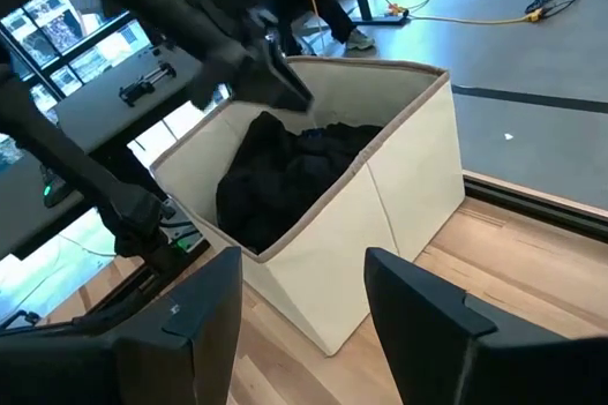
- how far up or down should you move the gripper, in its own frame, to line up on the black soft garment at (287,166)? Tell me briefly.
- Shift 0.080 metres down.
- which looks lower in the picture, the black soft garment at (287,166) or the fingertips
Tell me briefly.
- In the picture, the fingertips appear lower than the black soft garment at (287,166).
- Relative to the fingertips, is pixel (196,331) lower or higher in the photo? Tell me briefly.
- Pixel (196,331) is lower in the photo.
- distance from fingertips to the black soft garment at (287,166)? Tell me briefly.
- Close to 0.393 metres.
